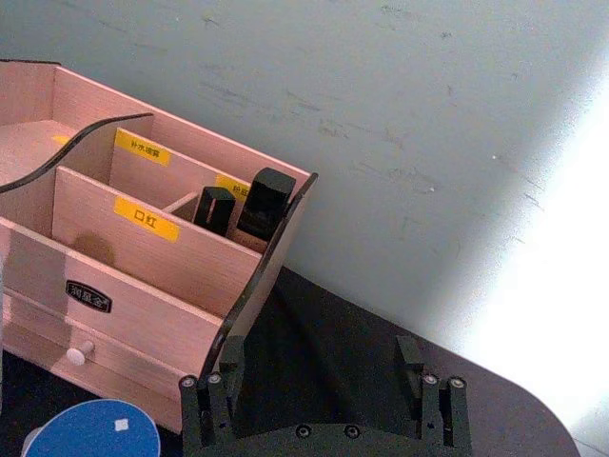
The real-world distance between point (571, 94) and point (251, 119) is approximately 30.0 centimetres.
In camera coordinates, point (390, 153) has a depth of 37.9 centimetres.
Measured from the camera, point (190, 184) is 30.8 centimetres away.
